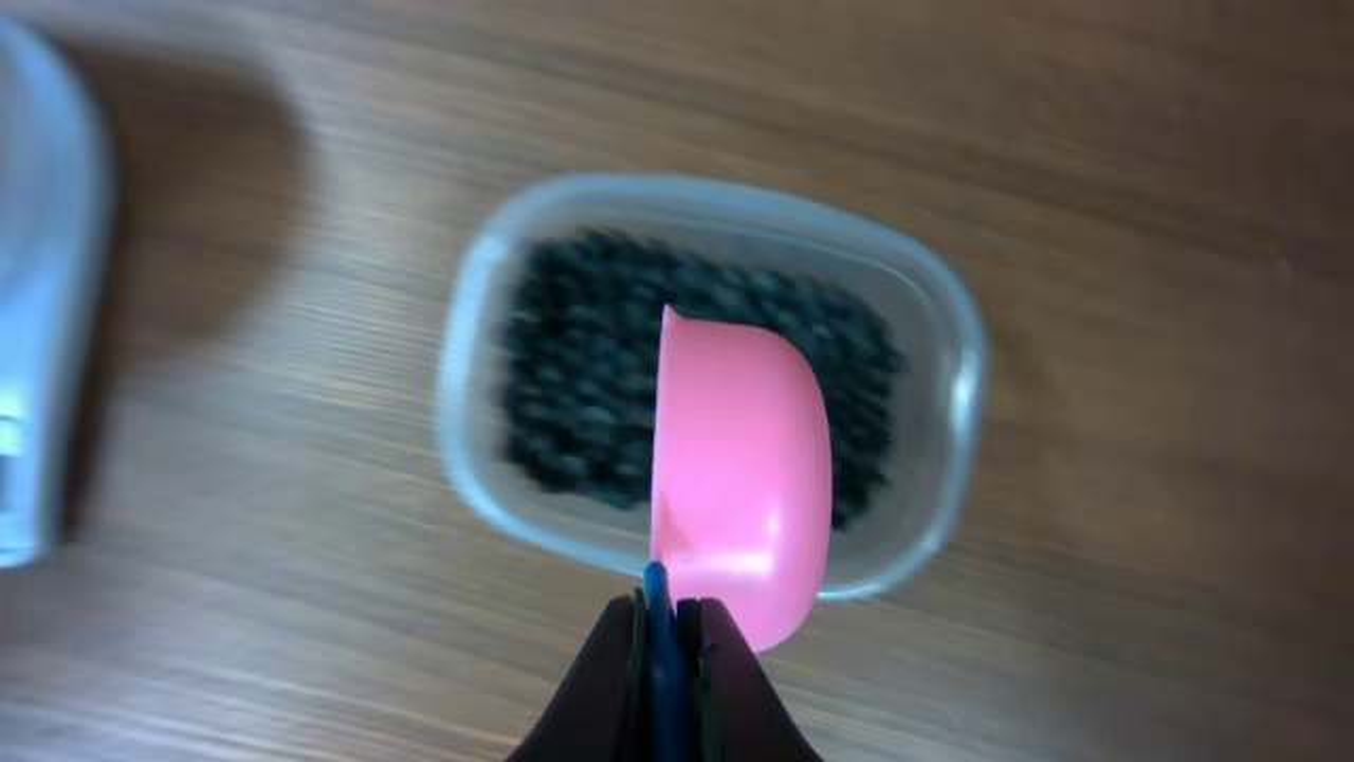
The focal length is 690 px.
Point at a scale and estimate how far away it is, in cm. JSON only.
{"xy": [53, 144], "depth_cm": 25.7}
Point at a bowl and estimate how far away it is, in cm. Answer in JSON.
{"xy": [745, 225], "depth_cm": 21.6}
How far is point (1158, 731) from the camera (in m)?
0.278
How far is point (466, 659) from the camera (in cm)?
28.1
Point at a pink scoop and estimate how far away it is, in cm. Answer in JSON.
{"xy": [741, 528], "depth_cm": 12.1}
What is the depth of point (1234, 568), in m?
0.278
